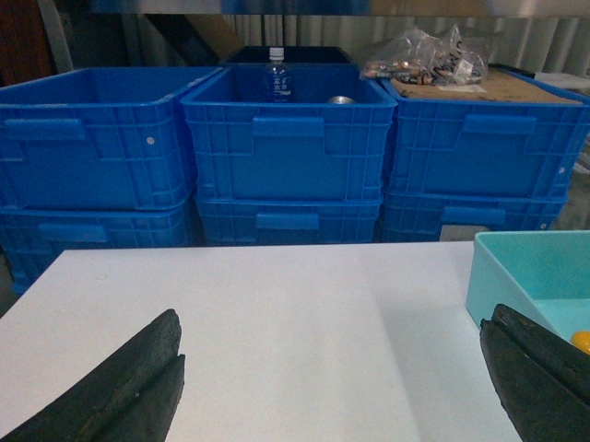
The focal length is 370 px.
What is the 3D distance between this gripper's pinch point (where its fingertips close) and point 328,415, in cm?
28.6

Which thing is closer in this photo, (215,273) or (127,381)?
(127,381)

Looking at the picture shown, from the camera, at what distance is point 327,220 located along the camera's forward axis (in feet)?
2.063

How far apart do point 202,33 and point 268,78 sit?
2.040ft

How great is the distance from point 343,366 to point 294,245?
0.241 metres

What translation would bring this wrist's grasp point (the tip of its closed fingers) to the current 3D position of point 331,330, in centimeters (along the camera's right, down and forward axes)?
(2.3, 9.4, 33.8)

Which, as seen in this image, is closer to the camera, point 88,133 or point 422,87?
point 88,133

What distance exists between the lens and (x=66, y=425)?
0.204ft

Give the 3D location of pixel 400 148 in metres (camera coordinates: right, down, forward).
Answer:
(0.157, -0.136, 0.613)

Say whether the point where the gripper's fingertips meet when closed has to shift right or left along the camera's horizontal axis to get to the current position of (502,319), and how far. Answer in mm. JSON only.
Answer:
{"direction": "right", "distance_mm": 41}

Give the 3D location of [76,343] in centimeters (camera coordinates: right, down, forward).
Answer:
(-26.0, 12.8, 42.3)

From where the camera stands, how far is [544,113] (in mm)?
572

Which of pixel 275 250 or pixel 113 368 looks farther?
pixel 275 250

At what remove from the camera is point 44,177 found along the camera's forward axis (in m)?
0.546

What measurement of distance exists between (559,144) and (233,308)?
56.6 centimetres

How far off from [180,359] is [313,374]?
30.6 centimetres

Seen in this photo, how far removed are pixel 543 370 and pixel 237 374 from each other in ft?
1.139

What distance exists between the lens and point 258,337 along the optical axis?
43.0 centimetres

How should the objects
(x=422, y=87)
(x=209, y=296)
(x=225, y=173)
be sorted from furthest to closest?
1. (x=422, y=87)
2. (x=225, y=173)
3. (x=209, y=296)

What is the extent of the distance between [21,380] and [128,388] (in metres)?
0.412

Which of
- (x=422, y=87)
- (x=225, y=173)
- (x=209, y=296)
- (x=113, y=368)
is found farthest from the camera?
(x=422, y=87)

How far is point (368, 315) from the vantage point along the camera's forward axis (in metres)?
0.461

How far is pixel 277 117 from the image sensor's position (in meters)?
0.534

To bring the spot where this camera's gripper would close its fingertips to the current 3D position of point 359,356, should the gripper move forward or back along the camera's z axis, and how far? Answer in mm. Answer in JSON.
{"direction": "forward", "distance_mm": 304}

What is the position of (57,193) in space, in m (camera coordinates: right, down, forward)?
(-0.374, -0.057, 0.561)

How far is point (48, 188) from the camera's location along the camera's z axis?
0.557 meters

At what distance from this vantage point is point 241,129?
21.64 inches
